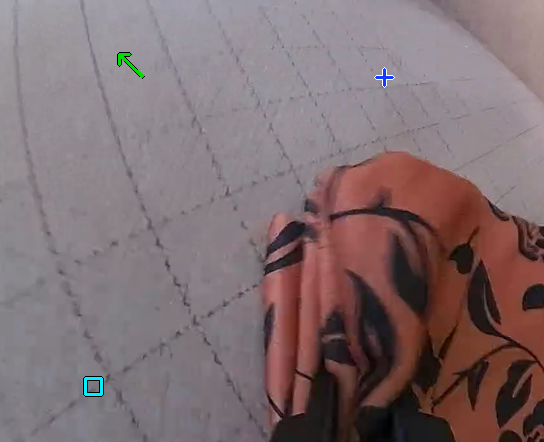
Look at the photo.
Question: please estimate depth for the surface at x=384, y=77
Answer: 249 millimeters

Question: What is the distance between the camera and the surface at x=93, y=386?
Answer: 97 millimeters

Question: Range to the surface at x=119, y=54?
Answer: 157 millimeters

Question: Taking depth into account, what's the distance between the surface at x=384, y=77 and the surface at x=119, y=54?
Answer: 170 millimeters

